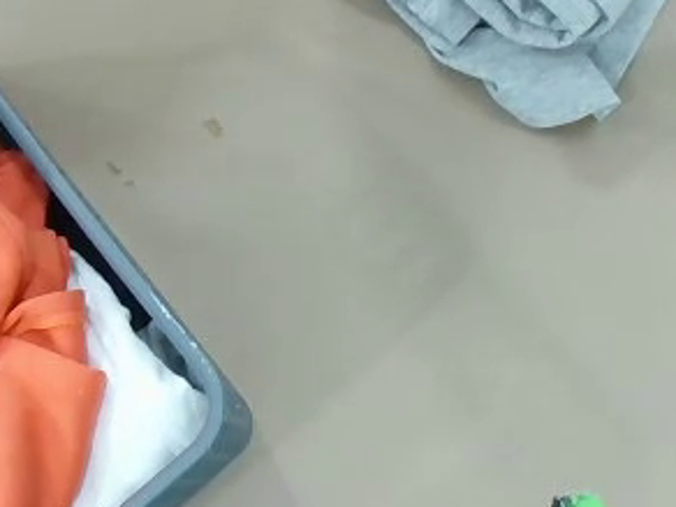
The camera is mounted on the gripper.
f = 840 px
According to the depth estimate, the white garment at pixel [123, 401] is 30.5 cm from the camera.
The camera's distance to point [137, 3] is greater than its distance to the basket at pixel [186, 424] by 15.9 cm.
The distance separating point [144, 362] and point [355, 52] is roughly 22.0 cm.
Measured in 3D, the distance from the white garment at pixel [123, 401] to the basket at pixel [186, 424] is 2.5 cm.
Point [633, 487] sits 37.7 cm from the camera.
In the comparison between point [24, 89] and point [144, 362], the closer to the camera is point [144, 362].
